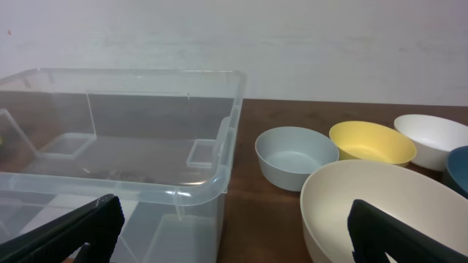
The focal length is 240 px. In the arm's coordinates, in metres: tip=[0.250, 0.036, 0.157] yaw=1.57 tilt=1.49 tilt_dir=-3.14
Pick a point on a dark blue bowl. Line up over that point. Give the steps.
Dark blue bowl: pixel (457, 164)
Going straight down, the gripper lands: below the image
Error right in the image ≈ 0.271 m
Error up in the image ≈ 0.169 m
Image right, in the arm's axes = (cos(yaw), sin(yaw)) = (cos(1.57), sin(1.57)) = (0.001, 1.000)
Image up, in the arm's axes = (-sin(yaw), cos(yaw)) = (-1.000, 0.001)
Move = error right × image right + error up × image up = 0.271 × (0.001, 1.000) + 0.169 × (-1.000, 0.001) = (-0.169, 0.271) m
New position = tip + move = (0.250, 0.036) + (-0.169, 0.271) = (0.081, 0.307) m
Length of the move = √((-0.169)² + 0.271²) = 0.319 m
Lined up before moving (within 0.02 m)? 0.319 ≥ 0.02, so no
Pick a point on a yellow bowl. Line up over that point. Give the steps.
Yellow bowl: pixel (366, 141)
Going straight down, the gripper lands: below the image
Error right in the image ≈ 0.221 m
Error up in the image ≈ 0.280 m
Image right, in the arm's axes = (cos(yaw), sin(yaw)) = (cos(1.57), sin(1.57)) = (0.001, 1.000)
Image up, in the arm's axes = (-sin(yaw), cos(yaw)) = (-1.000, 0.001)
Move = error right × image right + error up × image up = 0.221 × (0.001, 1.000) + 0.280 × (-1.000, 0.001) = (-0.280, 0.221) m
New position = tip + move = (0.250, 0.036) + (-0.280, 0.221) = (-0.030, 0.257) m
Length of the move = √((-0.280)² + 0.221²) = 0.357 m
Lined up before moving (within 0.02 m)? 0.357 ≥ 0.02, so no
